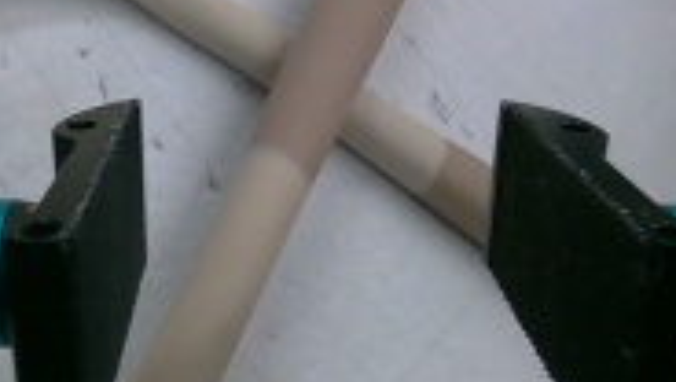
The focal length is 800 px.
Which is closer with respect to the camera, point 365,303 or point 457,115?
point 365,303

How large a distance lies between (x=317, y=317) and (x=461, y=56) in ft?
0.317

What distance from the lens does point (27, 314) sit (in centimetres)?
7.0

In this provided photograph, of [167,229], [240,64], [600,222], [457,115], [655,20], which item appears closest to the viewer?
[600,222]

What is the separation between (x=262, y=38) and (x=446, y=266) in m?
0.068

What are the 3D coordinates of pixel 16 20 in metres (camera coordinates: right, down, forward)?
(-0.066, -0.035, 0.156)

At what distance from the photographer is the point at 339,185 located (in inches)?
7.29

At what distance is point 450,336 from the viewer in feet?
0.606

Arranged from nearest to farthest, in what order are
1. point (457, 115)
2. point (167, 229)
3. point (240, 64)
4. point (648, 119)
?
point (167, 229)
point (240, 64)
point (457, 115)
point (648, 119)

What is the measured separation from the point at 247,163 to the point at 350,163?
41mm

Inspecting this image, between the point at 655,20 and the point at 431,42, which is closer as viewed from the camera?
the point at 431,42

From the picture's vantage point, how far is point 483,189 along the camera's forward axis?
19.0cm

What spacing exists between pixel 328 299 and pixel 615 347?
3.77 inches

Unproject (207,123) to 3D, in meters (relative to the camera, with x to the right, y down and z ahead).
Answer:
(-0.029, -0.015, 0.172)

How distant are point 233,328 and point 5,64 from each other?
0.071 m

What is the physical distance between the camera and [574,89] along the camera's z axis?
0.251m

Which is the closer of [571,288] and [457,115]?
[571,288]

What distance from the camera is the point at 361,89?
186 mm

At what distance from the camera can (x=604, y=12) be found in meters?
0.281

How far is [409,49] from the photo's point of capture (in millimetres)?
218

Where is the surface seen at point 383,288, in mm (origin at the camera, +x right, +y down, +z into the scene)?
(9, 21, 180)

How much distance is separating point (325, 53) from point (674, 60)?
17.0cm

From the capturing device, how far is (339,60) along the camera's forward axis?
0.172 meters
